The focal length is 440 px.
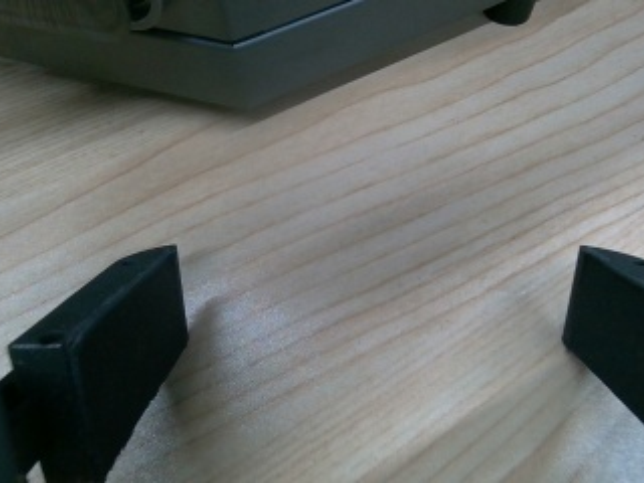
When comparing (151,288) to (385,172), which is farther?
(385,172)

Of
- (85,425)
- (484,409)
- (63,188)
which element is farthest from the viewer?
(63,188)

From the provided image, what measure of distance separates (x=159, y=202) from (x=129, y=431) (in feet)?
0.292

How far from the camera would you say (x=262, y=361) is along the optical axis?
0.124 metres

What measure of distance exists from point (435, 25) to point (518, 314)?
0.396 ft

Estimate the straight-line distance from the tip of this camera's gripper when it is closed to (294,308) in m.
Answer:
0.029

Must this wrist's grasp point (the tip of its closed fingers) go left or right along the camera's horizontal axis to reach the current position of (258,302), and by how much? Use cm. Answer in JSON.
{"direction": "left", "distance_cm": 3.1}

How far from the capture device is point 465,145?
0.161 m

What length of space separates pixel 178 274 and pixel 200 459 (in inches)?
2.00

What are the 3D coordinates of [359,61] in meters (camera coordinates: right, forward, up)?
(0.014, 0.165, 0.068)

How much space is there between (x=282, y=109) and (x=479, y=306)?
103 millimetres

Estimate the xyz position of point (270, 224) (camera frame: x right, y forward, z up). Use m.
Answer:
(-0.017, 0.145, 0.006)

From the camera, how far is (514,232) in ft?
0.470

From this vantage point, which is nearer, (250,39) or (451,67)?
(250,39)

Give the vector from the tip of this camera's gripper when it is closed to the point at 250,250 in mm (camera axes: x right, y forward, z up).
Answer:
(-35, 27, 5)

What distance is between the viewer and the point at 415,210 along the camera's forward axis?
14.7 centimetres

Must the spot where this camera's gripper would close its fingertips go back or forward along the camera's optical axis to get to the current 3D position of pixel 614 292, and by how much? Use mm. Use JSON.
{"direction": "back", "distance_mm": 30}

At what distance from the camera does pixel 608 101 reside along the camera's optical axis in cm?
17.2

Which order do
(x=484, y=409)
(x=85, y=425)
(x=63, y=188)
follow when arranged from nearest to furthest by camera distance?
(x=85, y=425)
(x=484, y=409)
(x=63, y=188)

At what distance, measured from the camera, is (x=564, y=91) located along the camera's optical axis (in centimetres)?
17.4

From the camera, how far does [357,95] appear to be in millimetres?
174

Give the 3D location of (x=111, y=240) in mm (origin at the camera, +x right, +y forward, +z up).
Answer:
(-68, 143, 0)

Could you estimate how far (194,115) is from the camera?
0.557ft

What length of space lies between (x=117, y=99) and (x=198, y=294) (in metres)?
0.095

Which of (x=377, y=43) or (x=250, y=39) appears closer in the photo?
(x=250, y=39)

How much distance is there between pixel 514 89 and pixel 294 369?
140 mm

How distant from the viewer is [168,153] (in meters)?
0.160
